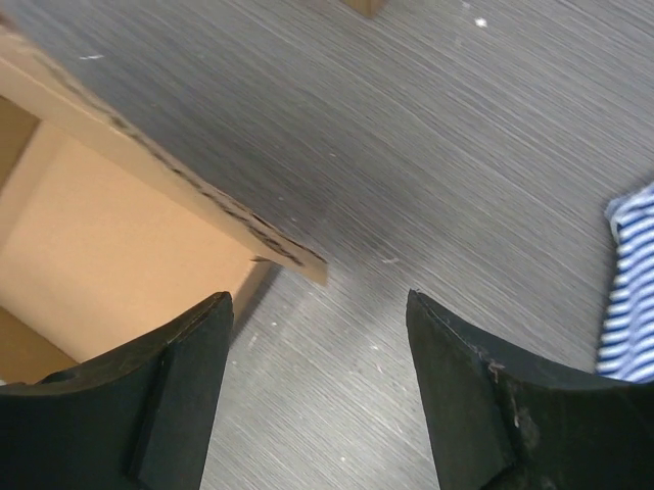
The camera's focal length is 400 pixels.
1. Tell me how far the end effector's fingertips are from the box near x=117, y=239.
Approximately 289 mm.
